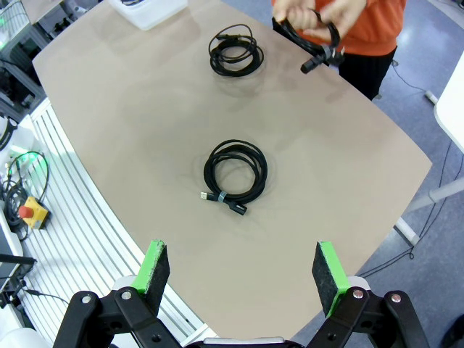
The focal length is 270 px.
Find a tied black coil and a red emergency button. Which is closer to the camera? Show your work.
Tied black coil: pixel (243, 151), depth ≈ 52.5 cm
Red emergency button: pixel (26, 213), depth ≈ 61.1 cm
Depths: 52.5 < 61.1
Closer: tied black coil
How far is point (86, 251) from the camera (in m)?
0.66
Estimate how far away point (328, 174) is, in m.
0.52
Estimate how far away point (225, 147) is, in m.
0.55
